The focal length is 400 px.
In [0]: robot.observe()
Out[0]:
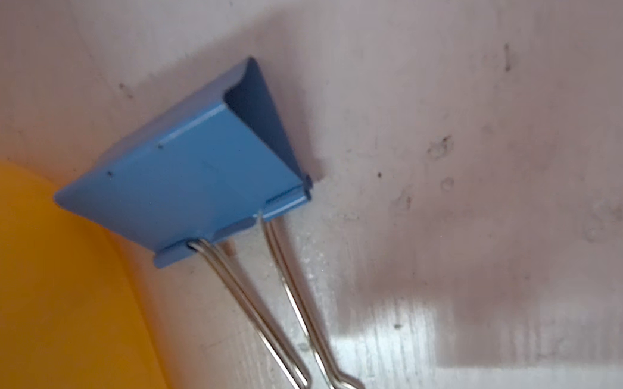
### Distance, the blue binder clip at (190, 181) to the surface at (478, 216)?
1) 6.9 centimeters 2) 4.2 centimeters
1

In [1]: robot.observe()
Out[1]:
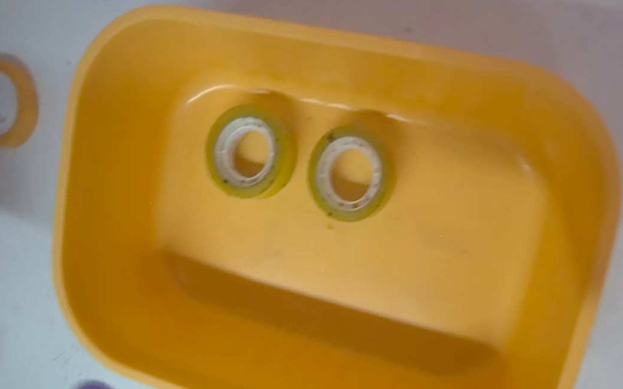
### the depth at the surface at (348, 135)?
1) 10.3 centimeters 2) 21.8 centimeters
2

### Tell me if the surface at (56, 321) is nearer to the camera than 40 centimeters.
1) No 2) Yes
2

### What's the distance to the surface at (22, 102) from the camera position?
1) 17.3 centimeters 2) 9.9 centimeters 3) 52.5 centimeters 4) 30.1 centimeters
4

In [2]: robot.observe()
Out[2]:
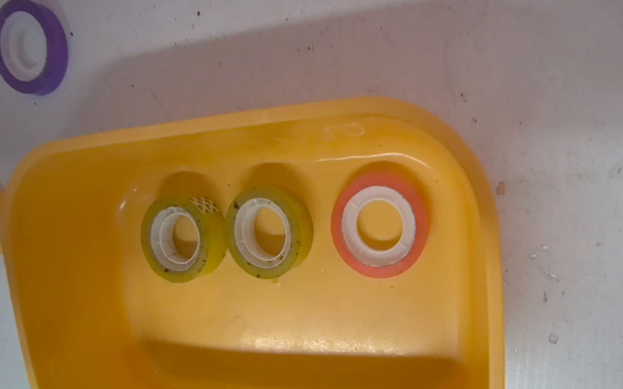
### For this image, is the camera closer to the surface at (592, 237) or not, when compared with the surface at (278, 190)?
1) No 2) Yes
2

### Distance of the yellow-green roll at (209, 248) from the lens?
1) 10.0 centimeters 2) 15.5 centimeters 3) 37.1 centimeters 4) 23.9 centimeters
4

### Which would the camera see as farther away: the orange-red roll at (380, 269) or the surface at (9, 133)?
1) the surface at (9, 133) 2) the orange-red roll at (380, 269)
1

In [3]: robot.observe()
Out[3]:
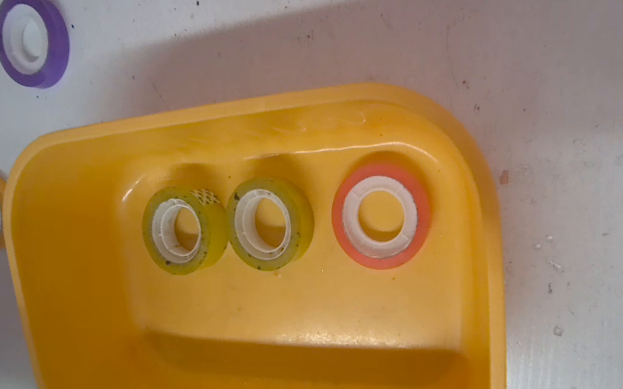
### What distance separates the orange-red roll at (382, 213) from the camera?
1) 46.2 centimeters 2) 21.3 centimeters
2

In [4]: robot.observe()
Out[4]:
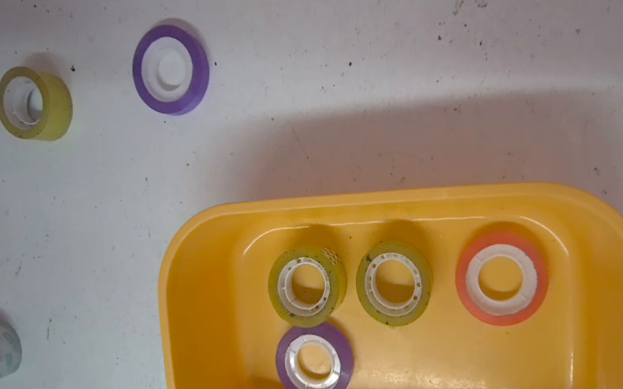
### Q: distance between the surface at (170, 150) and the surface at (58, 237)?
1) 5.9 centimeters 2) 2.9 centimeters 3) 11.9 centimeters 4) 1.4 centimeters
3

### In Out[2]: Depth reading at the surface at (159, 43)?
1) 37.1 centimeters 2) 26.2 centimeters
2

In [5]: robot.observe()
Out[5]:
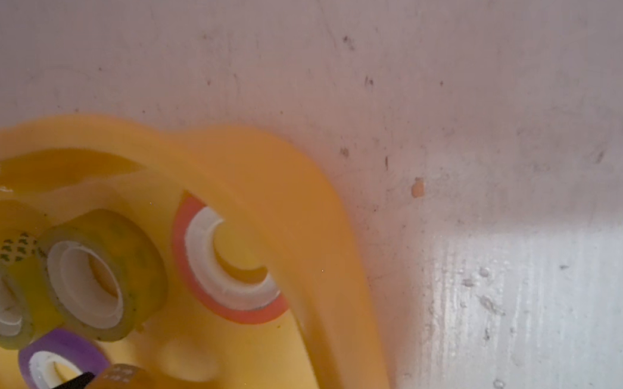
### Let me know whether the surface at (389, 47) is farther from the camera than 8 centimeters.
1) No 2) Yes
2

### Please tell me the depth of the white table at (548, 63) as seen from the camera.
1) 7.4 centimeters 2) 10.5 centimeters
2

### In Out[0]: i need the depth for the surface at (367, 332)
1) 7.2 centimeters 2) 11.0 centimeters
2

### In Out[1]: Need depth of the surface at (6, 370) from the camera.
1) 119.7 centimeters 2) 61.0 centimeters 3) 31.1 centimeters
3

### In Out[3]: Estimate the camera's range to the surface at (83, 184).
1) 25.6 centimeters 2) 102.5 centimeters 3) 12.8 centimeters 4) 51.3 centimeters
1

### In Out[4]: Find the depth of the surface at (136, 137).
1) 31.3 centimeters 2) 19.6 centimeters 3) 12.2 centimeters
1

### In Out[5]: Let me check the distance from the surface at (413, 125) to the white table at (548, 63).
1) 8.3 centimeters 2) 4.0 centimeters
2

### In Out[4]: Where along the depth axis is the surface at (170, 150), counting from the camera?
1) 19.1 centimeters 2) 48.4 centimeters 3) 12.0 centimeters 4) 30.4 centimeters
4

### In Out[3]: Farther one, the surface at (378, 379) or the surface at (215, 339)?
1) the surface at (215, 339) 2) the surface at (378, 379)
1

